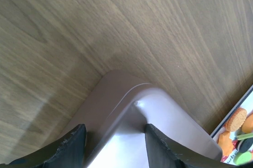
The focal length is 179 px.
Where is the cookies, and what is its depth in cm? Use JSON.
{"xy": [236, 119], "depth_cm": 32.0}
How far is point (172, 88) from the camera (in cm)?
23.8
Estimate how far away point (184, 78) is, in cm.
24.2
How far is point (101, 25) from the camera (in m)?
0.164
